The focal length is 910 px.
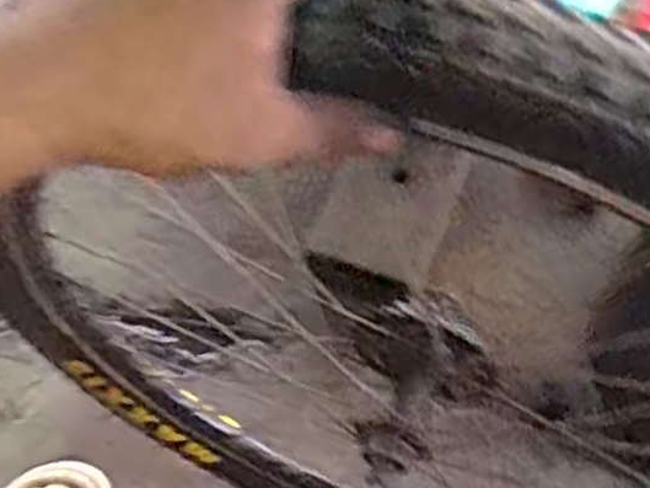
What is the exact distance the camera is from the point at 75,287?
0.66 meters

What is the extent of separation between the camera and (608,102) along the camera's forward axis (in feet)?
1.00

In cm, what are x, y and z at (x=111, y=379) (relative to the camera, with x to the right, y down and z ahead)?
(-17.6, 11.2, 75.4)

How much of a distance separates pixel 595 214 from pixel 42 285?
594mm

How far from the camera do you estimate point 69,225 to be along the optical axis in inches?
23.31

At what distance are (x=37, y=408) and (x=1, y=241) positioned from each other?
0.39 m

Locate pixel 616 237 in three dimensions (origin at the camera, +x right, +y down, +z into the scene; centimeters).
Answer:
(31.5, -0.6, 97.6)

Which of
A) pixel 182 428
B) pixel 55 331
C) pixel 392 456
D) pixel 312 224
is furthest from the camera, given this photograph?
pixel 312 224

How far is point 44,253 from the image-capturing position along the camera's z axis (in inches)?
24.28

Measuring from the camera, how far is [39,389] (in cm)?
94.9

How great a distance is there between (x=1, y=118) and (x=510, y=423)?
72.5 cm

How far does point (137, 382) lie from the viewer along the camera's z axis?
0.76 meters

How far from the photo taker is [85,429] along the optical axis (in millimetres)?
921

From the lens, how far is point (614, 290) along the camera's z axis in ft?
3.24

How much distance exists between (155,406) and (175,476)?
0.564 feet

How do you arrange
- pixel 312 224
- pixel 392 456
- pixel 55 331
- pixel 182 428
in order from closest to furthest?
1. pixel 392 456
2. pixel 55 331
3. pixel 182 428
4. pixel 312 224

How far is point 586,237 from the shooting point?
0.98m

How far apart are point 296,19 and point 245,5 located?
1.8 centimetres

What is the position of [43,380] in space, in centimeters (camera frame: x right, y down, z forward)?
(-29.3, 14.3, 95.7)

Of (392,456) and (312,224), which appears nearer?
(392,456)

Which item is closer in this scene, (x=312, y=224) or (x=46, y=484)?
(x=46, y=484)

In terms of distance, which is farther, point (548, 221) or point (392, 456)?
point (548, 221)

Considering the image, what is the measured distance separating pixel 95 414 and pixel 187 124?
0.70m
